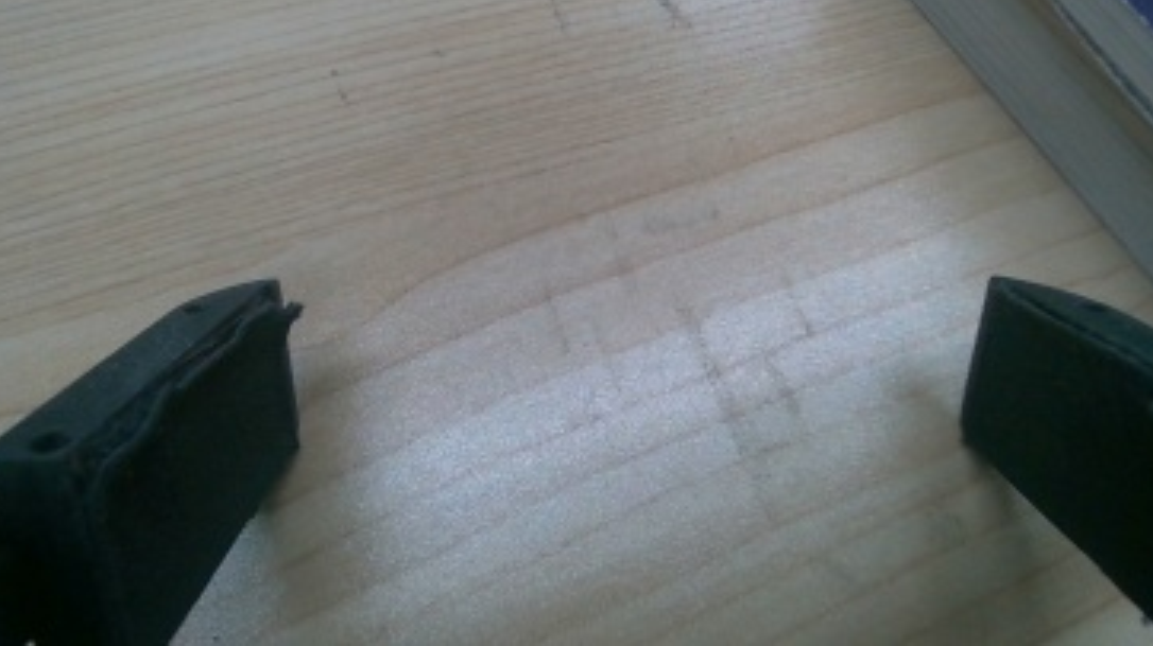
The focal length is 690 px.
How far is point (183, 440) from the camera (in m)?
0.07
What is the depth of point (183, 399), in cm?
6.4
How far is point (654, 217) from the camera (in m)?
0.11
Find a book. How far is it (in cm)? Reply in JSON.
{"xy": [1081, 109], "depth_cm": 10.7}
